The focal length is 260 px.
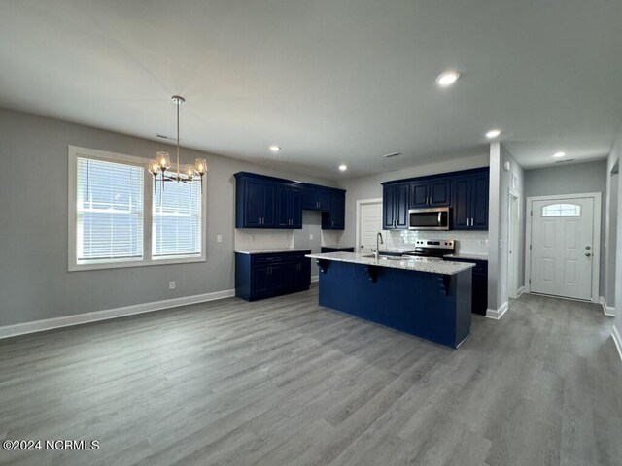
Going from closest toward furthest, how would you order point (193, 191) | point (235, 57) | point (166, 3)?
1. point (166, 3)
2. point (235, 57)
3. point (193, 191)

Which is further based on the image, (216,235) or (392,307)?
(216,235)

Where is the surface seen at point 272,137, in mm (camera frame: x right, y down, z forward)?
(-600, -1496, 4102)

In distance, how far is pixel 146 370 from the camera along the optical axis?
255 cm

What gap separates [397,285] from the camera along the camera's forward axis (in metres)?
3.59

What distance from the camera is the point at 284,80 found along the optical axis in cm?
251

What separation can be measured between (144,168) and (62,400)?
3.31 m

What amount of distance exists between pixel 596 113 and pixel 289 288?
17.1 feet

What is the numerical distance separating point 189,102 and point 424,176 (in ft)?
14.6

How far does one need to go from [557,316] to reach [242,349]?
4938 mm

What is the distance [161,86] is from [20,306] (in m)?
3.31

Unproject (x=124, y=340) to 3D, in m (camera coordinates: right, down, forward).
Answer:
(-2.28, 1.31, 3.21)

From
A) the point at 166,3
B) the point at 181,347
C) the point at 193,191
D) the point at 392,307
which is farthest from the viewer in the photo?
the point at 193,191

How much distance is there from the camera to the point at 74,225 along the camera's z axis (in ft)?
12.0

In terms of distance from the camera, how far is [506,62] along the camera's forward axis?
2170 millimetres

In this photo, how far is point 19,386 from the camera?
2.27 meters

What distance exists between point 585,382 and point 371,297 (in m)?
2.23

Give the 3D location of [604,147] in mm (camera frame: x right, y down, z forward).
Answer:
(4699, -1375, 4195)

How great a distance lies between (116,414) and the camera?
1.95 m

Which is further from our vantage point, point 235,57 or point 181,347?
point 181,347

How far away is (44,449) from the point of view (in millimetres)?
1644

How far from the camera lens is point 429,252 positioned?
17.0 feet

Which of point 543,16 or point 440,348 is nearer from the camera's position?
point 543,16
